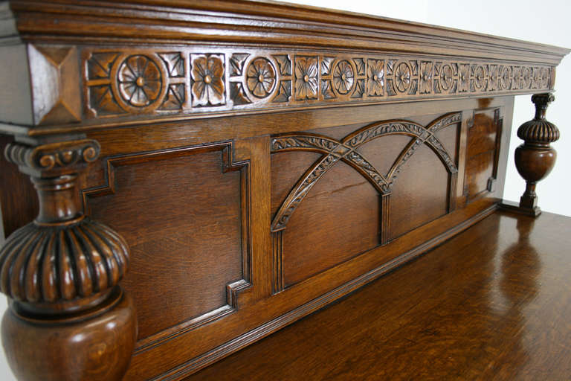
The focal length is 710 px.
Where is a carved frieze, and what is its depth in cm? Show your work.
Pixel: (282, 81)
Edge pixels: (85, 81), (549, 77)
Size in the image = sqrt((549 - 85)^2 + (81 - 77)^2) = 464 px
True size ≈ 71.4 cm
Depth = focal length * true size / size in the image = 710 * 71.4 / 464 = 109.3 cm
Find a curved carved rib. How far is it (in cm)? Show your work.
Pixel: (355, 157)
Edge pixels: (273, 218), (459, 121)
Size in the image = sqrt((459 - 273)^2 + (218 - 121)^2) = 210 px
True size ≈ 41.6 cm
Depth = focal length * true size / size in the image = 710 * 41.6 / 210 = 140.6 cm
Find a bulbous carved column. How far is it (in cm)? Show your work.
Pixel: (536, 152)
Edge pixels: (528, 213), (543, 94)
Size in the image = sqrt((543 - 528)^2 + (213 - 94)^2) = 120 px
True size ≈ 36.3 cm
Depth = focal length * true size / size in the image = 710 * 36.3 / 120 = 214.8 cm
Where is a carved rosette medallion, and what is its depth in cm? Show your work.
Pixel: (138, 82)
Edge pixels: (133, 55), (144, 111)
Size in the image = sqrt((144 - 133)^2 + (111 - 55)^2) = 57 px
True size ≈ 7.5 cm
Depth = focal length * true size / size in the image = 710 * 7.5 / 57 = 93.4 cm
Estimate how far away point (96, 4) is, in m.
0.860
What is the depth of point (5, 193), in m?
0.988
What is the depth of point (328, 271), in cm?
140.6
